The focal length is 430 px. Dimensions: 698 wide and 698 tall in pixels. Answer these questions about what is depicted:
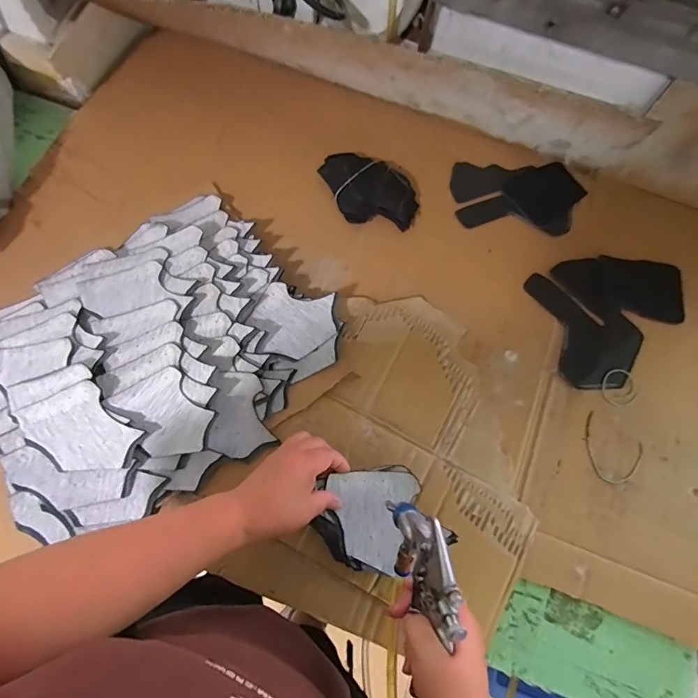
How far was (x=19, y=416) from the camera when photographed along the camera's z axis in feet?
1.641

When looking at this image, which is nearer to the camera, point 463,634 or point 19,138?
point 463,634

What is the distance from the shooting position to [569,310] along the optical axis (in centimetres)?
61.6

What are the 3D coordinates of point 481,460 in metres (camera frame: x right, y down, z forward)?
(0.171, 0.143, 0.556)

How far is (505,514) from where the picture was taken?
0.539m

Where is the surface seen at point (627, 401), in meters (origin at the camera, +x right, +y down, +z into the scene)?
(0.374, 0.071, 0.582)

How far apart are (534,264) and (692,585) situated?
453 mm

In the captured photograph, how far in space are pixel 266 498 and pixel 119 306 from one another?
0.314 meters

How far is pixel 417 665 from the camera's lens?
0.339m

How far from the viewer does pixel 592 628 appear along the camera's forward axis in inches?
20.46

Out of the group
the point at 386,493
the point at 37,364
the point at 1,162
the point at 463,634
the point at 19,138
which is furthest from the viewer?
the point at 19,138

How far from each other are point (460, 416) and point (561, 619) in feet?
0.870

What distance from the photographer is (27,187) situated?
638mm

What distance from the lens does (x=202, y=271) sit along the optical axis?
1.880 ft

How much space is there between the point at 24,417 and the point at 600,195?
865 mm

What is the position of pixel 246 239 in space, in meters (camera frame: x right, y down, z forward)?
(-0.144, -0.153, 0.605)

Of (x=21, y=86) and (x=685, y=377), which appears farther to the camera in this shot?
(x=21, y=86)

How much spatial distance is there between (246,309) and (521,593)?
1.613 ft

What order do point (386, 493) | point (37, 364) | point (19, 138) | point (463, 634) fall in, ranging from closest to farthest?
point (463, 634), point (386, 493), point (37, 364), point (19, 138)

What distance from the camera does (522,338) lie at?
60.0 centimetres

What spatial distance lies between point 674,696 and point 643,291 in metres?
0.505

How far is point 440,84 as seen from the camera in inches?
23.85

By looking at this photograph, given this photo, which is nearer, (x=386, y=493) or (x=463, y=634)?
(x=463, y=634)
